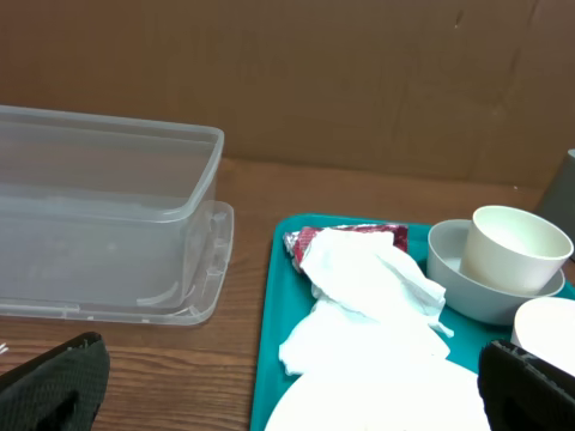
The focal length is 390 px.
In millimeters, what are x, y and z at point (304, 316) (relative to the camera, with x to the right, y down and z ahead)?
(15, 86, 331)

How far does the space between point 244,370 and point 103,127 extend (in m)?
0.29

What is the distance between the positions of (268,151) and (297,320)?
335 mm

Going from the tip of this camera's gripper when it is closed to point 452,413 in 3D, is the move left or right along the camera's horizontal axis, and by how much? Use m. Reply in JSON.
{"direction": "right", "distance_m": 0.109}

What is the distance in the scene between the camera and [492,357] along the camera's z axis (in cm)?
8.9

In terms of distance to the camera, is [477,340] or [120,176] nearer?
[477,340]

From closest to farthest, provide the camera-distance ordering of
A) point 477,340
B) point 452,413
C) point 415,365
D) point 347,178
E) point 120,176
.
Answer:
point 452,413 → point 415,365 → point 477,340 → point 120,176 → point 347,178

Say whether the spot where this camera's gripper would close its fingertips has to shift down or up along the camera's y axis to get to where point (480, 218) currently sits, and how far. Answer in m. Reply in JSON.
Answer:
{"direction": "up", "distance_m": 0.031}

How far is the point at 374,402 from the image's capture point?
26.0 centimetres

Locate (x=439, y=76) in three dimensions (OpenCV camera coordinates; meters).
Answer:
(0.216, -0.199, 0.548)

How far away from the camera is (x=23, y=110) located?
1.333 feet

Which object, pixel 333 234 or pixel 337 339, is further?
pixel 333 234

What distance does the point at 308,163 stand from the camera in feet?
2.01

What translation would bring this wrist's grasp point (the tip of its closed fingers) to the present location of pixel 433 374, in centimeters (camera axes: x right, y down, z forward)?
(10.2, 7.8, 17.6)

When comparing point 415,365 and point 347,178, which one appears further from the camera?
point 347,178

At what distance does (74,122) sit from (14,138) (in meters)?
0.07

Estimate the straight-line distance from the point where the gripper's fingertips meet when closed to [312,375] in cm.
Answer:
17.7

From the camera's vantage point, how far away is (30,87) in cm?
55.6

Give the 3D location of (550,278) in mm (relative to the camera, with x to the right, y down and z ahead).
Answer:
(210, 50, 304)

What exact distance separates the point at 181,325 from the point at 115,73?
0.40m

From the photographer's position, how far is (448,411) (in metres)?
0.26

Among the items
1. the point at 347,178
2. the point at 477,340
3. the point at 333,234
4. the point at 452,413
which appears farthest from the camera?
the point at 347,178

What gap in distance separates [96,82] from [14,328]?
14.90 inches

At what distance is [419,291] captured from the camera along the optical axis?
32.8 centimetres

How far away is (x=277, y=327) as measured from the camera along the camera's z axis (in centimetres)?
31.4

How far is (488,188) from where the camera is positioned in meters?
0.61

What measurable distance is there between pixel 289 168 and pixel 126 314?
351mm
